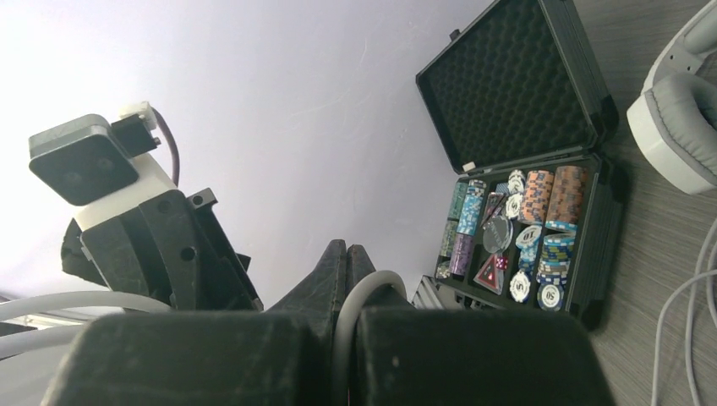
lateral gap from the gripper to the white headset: Right by 10.2 in
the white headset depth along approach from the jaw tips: 6.4 in
